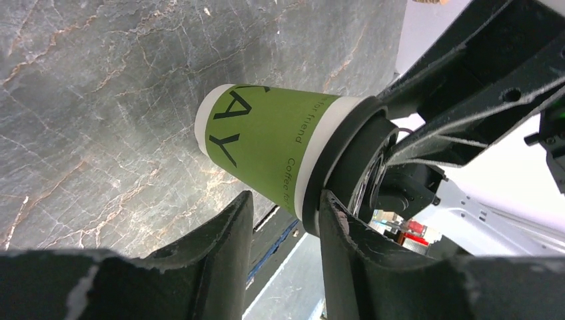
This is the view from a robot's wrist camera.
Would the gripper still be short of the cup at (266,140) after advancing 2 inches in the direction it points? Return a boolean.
false
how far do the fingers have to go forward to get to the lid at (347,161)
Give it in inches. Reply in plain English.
About 0.4 inches, forward only.
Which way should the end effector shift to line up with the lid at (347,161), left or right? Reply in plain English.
right
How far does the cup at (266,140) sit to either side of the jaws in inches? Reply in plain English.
My estimate is 0.4 inches left.
